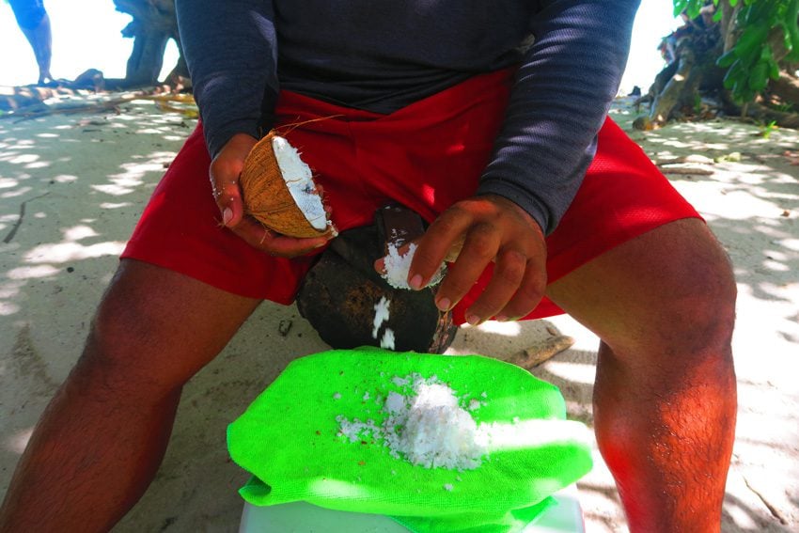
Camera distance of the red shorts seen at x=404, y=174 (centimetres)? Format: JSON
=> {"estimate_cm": 66.9}
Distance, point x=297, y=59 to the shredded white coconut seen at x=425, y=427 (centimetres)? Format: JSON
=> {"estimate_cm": 42.2}
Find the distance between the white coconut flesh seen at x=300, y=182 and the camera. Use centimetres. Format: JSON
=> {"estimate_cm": 60.7}
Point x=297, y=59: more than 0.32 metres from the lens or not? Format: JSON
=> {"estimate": true}
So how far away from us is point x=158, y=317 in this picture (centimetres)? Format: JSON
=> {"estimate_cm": 58.0}
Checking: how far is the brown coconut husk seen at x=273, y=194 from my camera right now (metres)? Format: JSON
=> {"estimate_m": 0.590}
